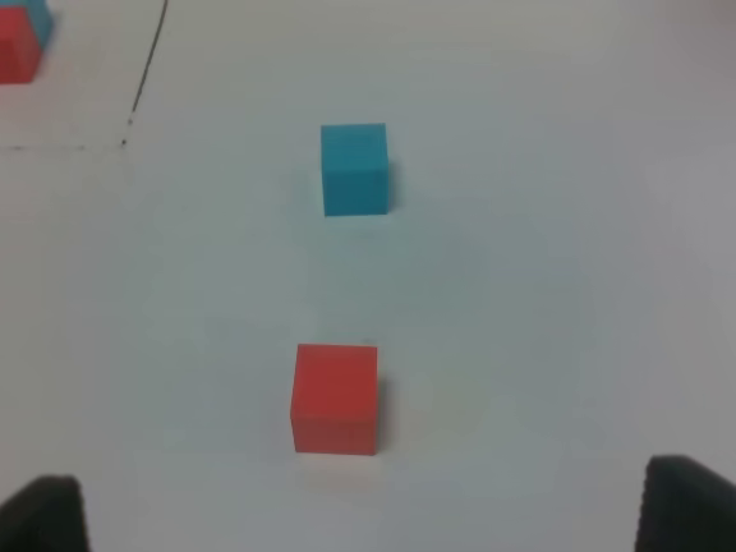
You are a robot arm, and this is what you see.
Query: Is the offset between the blue cube at pixel x=353, y=168 and the gripper's pointing line larger than 0.37 inches? Write 1 for yes and 0 for no.
Result: 1
Query: Is the blue cube at pixel x=353, y=168 down or up from the red cube at pixel x=336, y=398, going by the image?
Result: up
